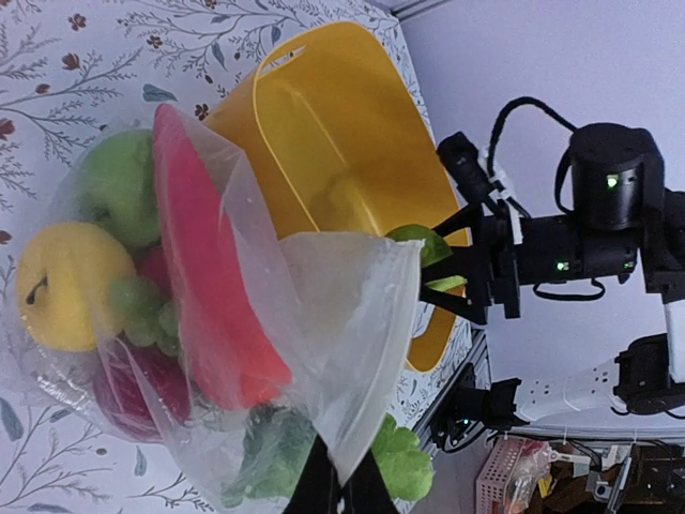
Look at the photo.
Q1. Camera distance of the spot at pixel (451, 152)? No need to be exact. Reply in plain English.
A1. Around 244 mm.

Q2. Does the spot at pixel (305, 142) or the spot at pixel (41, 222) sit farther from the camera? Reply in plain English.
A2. The spot at pixel (305, 142) is further.

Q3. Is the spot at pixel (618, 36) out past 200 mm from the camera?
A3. Yes.

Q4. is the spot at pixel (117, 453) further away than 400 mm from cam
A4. No.

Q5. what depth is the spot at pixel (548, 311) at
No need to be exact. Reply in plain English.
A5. Maybe 698 mm.

